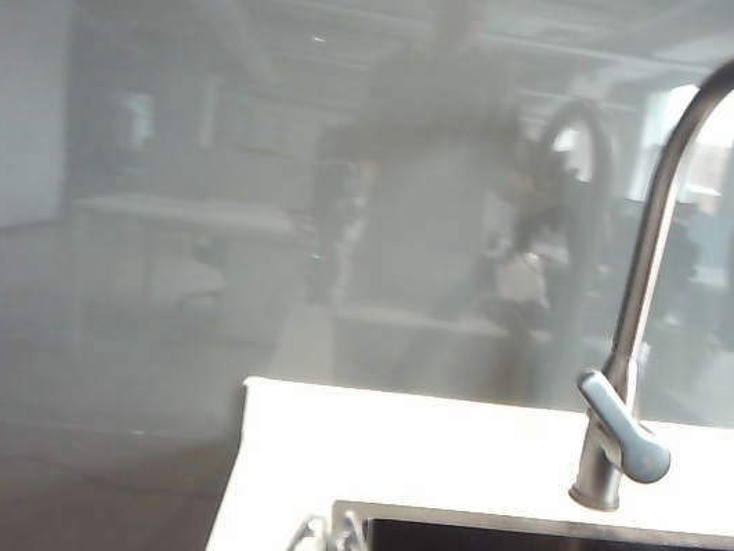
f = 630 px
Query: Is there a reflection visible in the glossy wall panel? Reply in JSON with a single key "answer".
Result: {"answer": "yes"}
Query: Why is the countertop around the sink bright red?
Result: The countertop isn't red; it is white.
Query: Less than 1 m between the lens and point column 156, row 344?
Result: yes
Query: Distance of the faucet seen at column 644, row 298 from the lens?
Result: 0.540 m
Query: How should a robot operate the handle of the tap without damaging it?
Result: Push the lever gently and slowly along its natural range of motion, without forcing it past its stop.
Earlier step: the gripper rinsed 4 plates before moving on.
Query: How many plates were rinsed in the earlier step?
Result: The gripper rinsed 4 plates.
